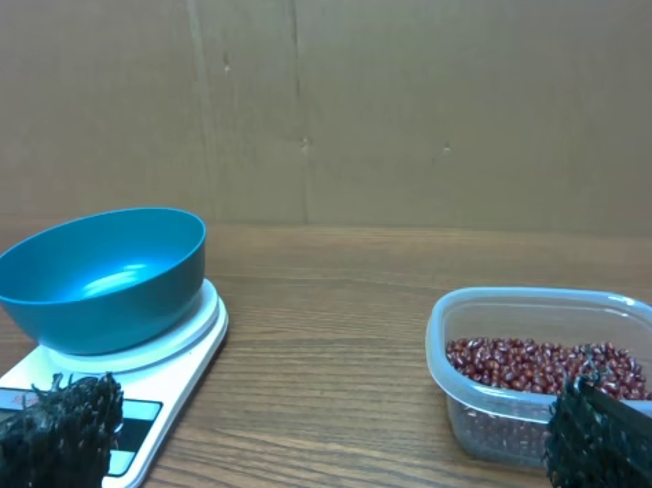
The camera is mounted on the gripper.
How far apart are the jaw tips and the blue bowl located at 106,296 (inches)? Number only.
10.3
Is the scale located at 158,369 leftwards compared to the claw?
yes
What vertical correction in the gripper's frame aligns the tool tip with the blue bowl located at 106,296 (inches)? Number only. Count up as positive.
-3.6
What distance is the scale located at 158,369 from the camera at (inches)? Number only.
13.6
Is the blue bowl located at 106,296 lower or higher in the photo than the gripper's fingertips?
higher
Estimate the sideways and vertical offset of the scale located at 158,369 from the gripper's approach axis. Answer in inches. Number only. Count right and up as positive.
[-5.6, -6.5]
